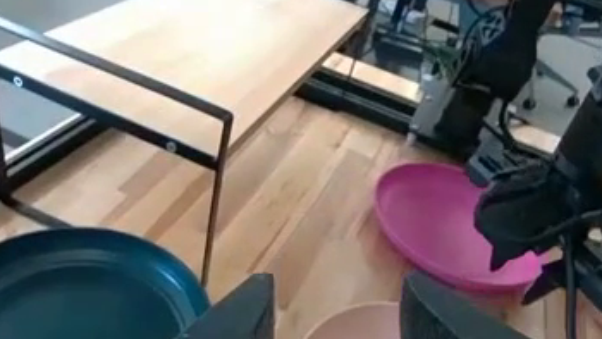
1. Can you tell me whether the point at (78, 31) or the point at (518, 271) is closer to the camera? Tell me briefly.
The point at (78, 31) is nearer the lens.
2. Can you tell me whether the point at (18, 80) or the point at (346, 104) is closer to the camera? Tell me briefly.
The point at (18, 80) is nearer the lens.
3. Report the depth value at the point at (23, 57). Tell me briefly.
About 42.0 cm from the camera.
4. distance from camera to the point at (165, 71)? Tell me briefly.
Roughly 45.5 cm from the viewpoint.
5. What's the depth of the point at (11, 57) in this frame? Tell me briefly.
Around 41.6 cm.
